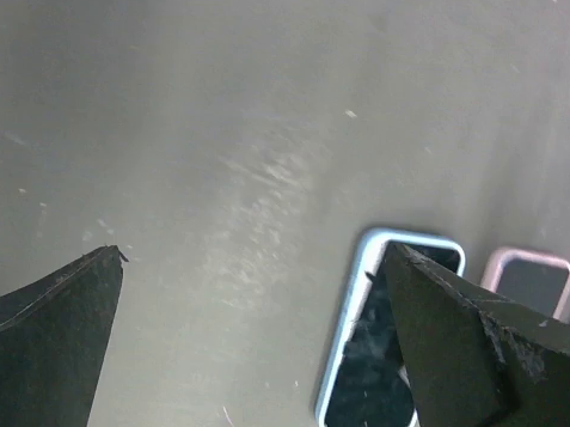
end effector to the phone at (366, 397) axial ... 0.023 metres.
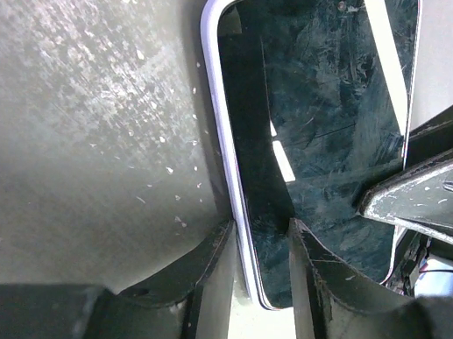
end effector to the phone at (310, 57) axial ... 0.032 metres.
